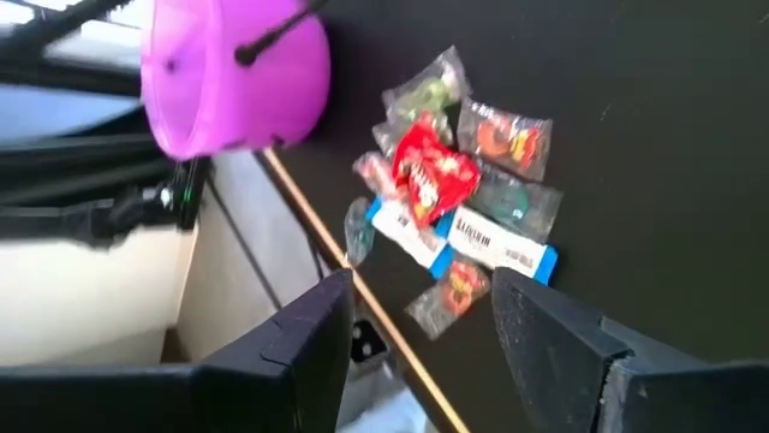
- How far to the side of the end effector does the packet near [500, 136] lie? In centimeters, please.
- 6.4 centimeters to the right
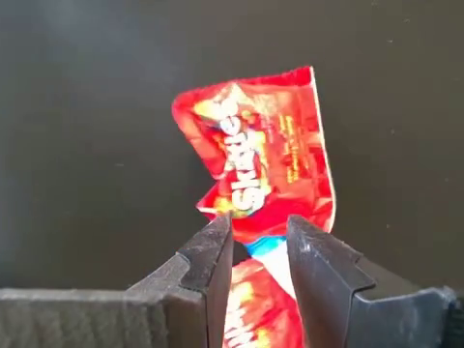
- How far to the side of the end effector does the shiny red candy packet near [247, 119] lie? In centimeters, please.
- 0.4 centimeters to the left
